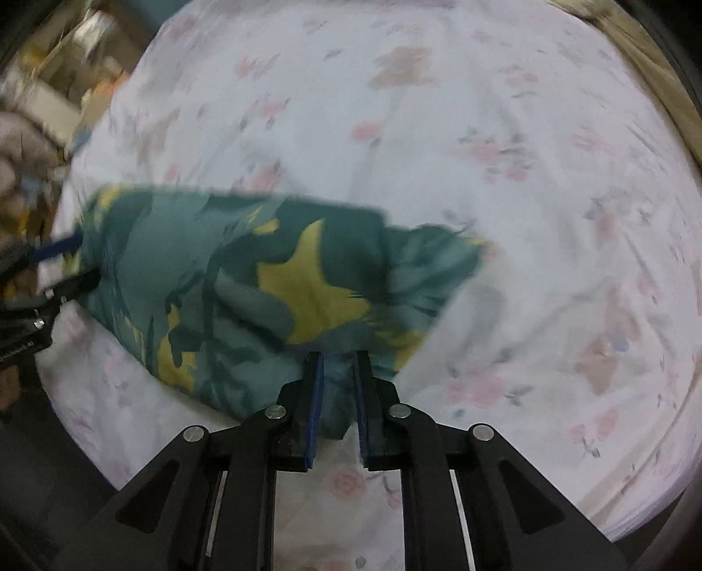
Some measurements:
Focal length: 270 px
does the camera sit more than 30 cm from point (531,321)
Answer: No.
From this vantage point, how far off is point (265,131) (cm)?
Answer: Maybe 16.5 cm.
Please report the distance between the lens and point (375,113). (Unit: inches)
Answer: 6.1 in, roughly.
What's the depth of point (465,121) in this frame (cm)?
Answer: I'd estimate 14.4 cm.
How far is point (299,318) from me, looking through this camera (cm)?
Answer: Around 11.6 cm.
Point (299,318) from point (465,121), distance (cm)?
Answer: It's about 16.7 cm.
